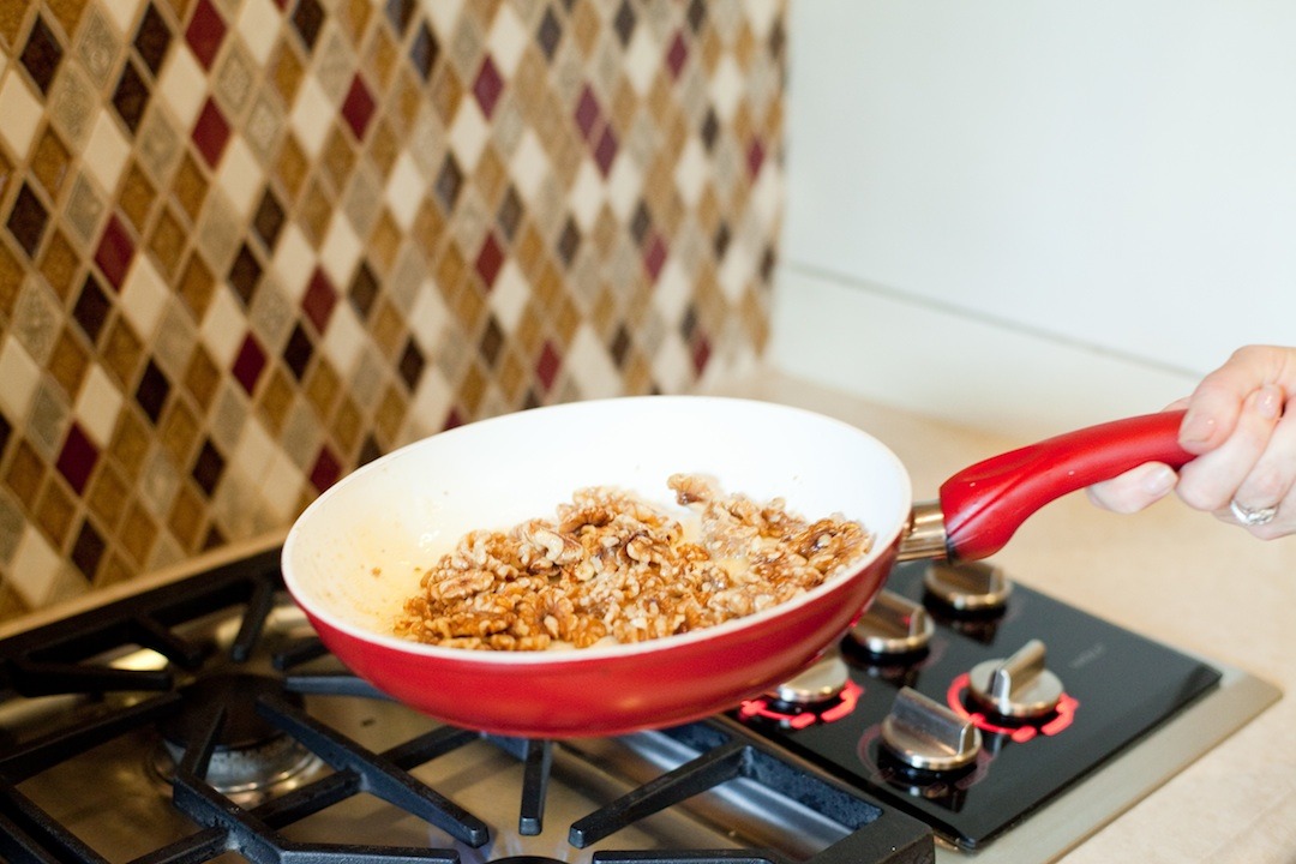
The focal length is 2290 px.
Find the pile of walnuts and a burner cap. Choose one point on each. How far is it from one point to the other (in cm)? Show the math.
Pile of walnuts: pixel (625, 571), depth ≈ 99.6 cm
Burner cap: pixel (233, 707), depth ≈ 106.2 cm
Difference across the image ≈ 19.4 cm
Depth difference = 106.2 - 99.6 = 6.6 cm
Total distance = √(difference across the image² + depth difference²) = √(19.4² + 6.6²) = 20.5 cm
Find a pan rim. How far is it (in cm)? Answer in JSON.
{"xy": [597, 649], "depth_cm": 88.8}
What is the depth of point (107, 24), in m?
1.10
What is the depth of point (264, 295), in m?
1.20
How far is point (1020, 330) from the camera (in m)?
1.36
